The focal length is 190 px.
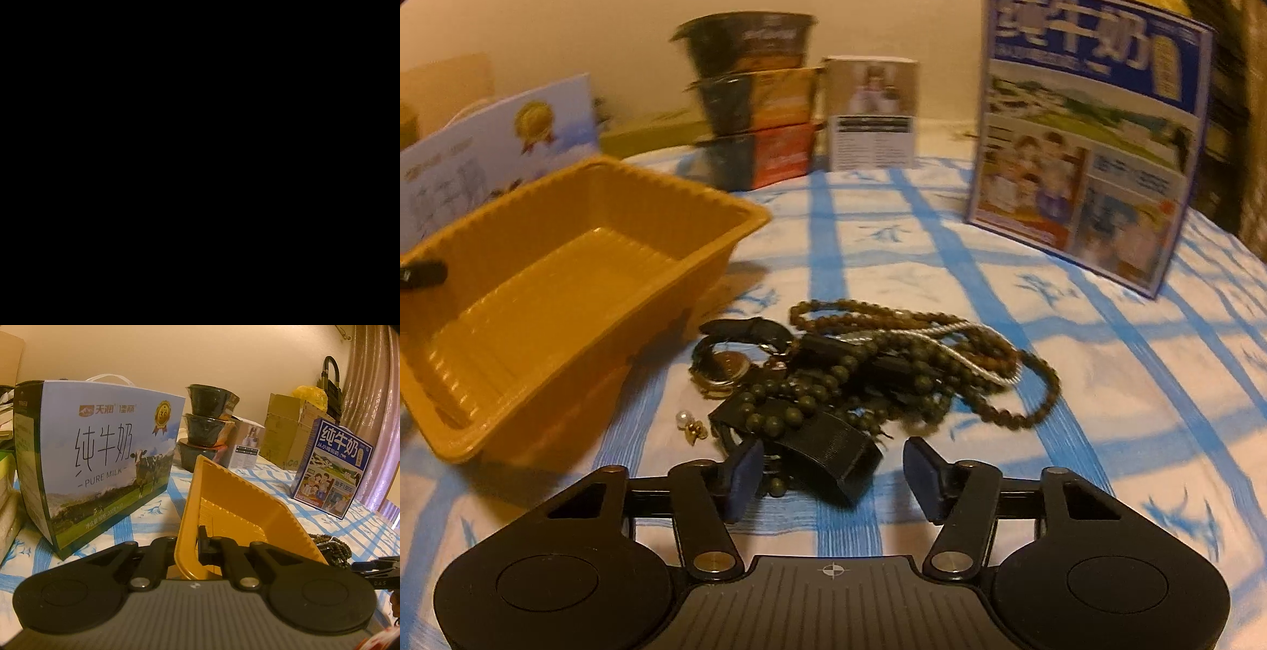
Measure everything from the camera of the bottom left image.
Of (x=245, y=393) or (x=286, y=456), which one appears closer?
(x=286, y=456)

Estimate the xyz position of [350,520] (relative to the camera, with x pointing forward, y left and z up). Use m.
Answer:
(0.494, -0.567, -0.134)

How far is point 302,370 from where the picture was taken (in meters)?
1.207

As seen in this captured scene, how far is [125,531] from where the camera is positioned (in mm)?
254

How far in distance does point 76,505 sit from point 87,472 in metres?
0.040

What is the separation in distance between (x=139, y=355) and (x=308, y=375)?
1.426 meters

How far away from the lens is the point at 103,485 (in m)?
0.212

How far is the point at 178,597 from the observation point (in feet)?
0.172

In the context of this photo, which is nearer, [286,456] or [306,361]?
[286,456]

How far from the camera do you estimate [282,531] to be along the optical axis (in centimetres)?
30.2

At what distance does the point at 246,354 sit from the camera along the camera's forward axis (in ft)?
3.366

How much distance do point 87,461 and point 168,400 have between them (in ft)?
0.542

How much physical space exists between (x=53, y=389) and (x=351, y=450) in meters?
0.686

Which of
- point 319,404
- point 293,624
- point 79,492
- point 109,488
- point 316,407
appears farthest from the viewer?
point 319,404

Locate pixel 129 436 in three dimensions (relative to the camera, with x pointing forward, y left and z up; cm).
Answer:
(22.5, 8.5, 6.0)

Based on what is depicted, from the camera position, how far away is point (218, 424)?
0.500 m

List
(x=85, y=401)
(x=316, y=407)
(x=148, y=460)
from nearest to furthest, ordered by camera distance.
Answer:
1. (x=85, y=401)
2. (x=148, y=460)
3. (x=316, y=407)

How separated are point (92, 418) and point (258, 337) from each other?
1.402m

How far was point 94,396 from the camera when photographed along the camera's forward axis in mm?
150

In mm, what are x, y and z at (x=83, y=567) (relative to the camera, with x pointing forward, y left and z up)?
(61, 46, -35)

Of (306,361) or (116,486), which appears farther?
(306,361)

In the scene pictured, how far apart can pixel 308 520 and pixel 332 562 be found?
0.195m

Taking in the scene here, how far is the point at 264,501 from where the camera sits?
12.95 inches
